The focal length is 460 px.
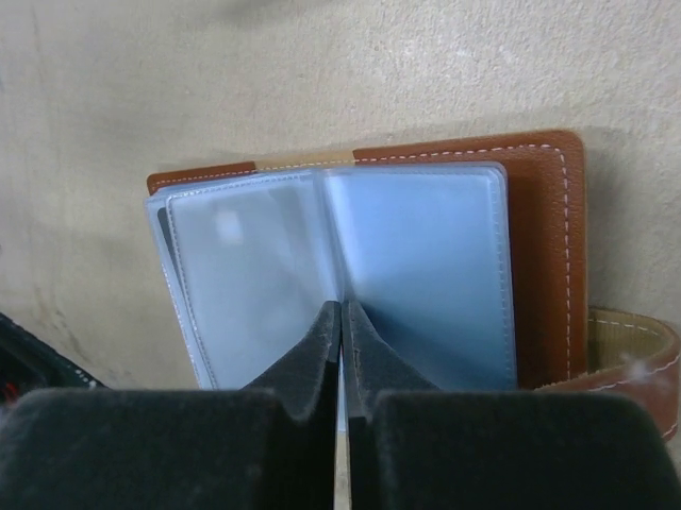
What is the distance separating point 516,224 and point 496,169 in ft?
0.050

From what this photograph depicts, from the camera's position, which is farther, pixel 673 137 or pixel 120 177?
pixel 120 177

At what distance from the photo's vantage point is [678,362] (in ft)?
0.305

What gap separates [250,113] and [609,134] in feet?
0.345

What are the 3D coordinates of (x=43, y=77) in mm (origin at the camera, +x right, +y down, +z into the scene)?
(-138, -83, 216)

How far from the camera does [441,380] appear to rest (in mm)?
126

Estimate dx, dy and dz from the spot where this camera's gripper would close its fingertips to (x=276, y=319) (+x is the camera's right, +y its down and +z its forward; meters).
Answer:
(-0.023, 0.004, 0.010)

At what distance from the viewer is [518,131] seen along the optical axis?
0.357 ft

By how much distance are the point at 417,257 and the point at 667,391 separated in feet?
0.199

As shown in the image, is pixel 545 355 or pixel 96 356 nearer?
pixel 545 355

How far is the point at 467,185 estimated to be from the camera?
10.3 cm

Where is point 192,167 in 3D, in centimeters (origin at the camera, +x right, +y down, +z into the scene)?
(-5.7, -3.3, 17.7)

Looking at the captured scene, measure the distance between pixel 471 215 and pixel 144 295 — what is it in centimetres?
17.9

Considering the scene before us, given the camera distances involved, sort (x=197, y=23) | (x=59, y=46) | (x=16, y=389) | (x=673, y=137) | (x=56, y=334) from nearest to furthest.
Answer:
1. (x=673, y=137)
2. (x=197, y=23)
3. (x=59, y=46)
4. (x=56, y=334)
5. (x=16, y=389)

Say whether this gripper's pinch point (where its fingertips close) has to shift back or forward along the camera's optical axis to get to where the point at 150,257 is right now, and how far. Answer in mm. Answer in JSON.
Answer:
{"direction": "forward", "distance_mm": 64}

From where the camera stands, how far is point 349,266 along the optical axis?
0.452 feet

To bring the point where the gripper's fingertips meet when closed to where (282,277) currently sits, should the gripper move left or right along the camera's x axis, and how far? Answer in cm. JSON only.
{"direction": "left", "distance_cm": 2.0}

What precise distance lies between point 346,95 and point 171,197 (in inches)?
2.74

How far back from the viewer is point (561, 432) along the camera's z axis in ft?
0.104

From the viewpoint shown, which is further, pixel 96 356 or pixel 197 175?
pixel 96 356

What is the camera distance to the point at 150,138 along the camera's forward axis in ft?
0.611

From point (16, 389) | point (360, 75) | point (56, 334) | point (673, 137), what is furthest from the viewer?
point (16, 389)

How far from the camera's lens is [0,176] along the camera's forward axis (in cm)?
27.7

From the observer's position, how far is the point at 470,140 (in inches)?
4.36

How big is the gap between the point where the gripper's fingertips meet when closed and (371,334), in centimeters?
3.9

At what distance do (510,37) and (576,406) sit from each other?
0.095m

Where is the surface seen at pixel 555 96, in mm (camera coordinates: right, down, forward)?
(48, -35, 102)
